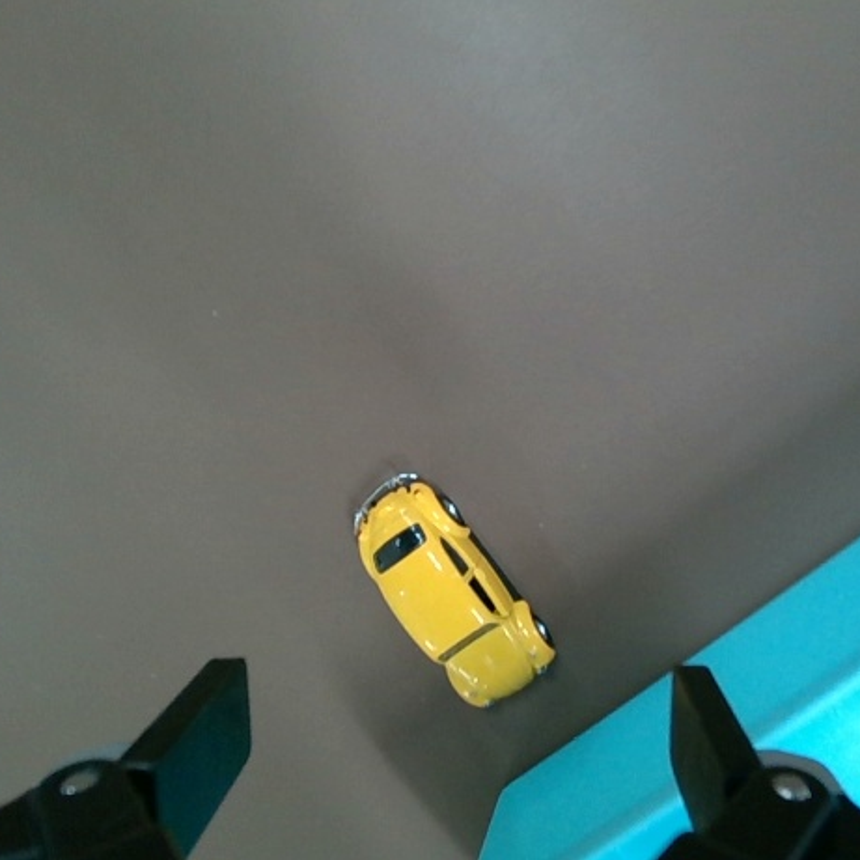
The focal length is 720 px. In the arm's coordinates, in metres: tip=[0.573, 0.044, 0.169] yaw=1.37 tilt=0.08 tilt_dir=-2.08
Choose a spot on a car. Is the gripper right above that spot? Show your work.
Car: at (456, 594)
Where the gripper would land: (516, 514)
Offset right in the picture ≈ -0.024 m
Offset up in the picture ≈ -0.027 m
Picture right, in the arm's axes = (cos(yaw), sin(yaw)) = (cos(1.37), sin(1.37)) = (0.199, 0.980)
Picture up, in the arm's axes = (-sin(yaw), cos(yaw)) = (-0.980, 0.199)
Move = offset right × picture right + offset up × picture up = -0.024 × (0.199, 0.980) + (-0.027) × (-0.980, 0.199) = (0.022, -0.029) m
New position = tip + move = (0.573, 0.044) + (0.022, -0.029) = (0.595, 0.015) m
Length of the move = √(0.022² + (-0.029)²) = 0.036 m
Lined up (within 0.02 m)? 0.036 ≥ 0.02, so no
